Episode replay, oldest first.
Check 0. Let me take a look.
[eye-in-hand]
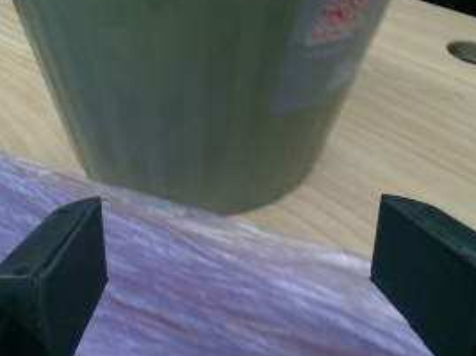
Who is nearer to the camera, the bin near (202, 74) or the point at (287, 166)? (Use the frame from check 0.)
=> the bin near (202, 74)
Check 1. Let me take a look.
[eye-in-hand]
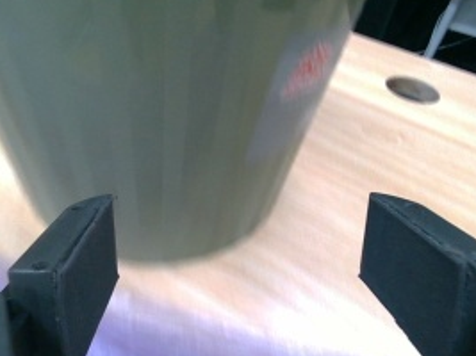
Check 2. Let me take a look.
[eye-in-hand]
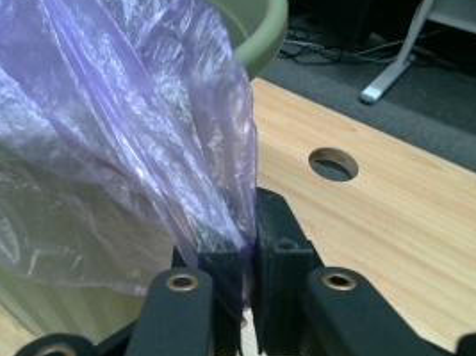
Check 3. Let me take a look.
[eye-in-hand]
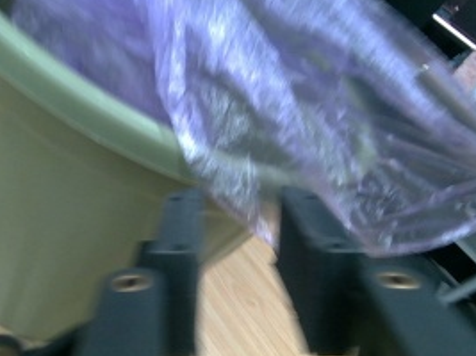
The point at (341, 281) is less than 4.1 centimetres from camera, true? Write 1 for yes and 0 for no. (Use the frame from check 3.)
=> 0
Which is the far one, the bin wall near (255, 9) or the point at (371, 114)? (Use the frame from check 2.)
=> the point at (371, 114)
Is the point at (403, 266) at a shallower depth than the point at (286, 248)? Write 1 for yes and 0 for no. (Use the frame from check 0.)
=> 1
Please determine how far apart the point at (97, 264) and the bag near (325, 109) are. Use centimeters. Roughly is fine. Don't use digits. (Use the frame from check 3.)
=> eleven centimetres
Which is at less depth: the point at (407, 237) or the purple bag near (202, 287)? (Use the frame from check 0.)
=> the point at (407, 237)
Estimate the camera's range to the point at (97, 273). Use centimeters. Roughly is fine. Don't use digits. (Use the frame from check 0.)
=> nine centimetres
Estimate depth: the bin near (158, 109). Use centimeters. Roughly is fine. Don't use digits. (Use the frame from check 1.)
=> thirteen centimetres
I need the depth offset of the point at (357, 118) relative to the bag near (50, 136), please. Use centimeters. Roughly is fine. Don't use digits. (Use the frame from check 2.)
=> one hundred fifty-two centimetres
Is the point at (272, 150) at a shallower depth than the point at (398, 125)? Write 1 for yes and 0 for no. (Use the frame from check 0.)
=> 1
